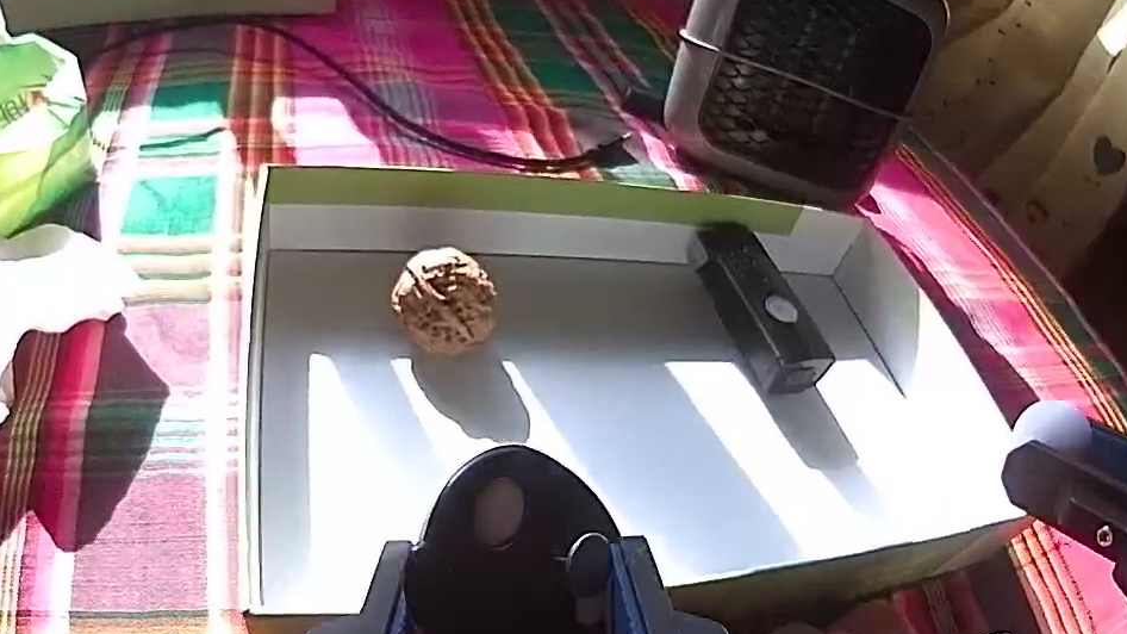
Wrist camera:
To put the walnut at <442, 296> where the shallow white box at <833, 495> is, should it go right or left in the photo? right
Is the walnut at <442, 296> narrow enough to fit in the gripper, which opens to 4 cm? yes
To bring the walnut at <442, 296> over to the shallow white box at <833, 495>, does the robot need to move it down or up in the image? down
